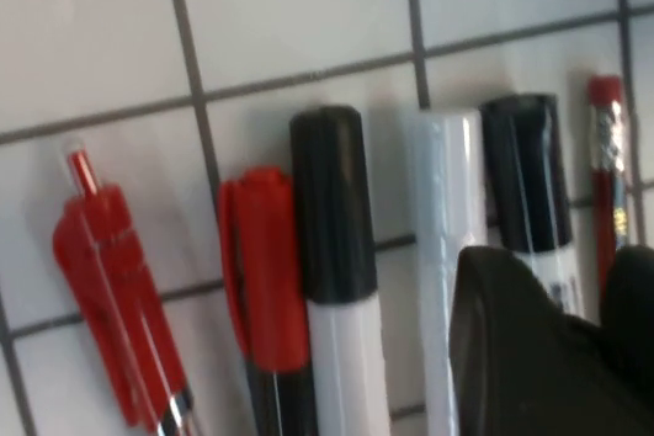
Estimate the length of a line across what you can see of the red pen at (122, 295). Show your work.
Real size ≈ 1.4 cm
Opposite edges: (81, 310), (153, 285)
Size in the image = √((153 − 81)² + (310 − 285)²) = 76 px
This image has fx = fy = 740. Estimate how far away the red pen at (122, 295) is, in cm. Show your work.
Distance from the camera = focal length × real size ÷ size in the image = 740 × 1.4 ÷ 76 = 13.6 cm
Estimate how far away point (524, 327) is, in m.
0.076
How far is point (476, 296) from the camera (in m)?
0.089
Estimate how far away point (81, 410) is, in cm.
14.7
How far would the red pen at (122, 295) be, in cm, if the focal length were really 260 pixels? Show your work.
Distance from the camera = focal length × real size ÷ size in the image = 260 × 1.4 ÷ 76 = 4.8 cm
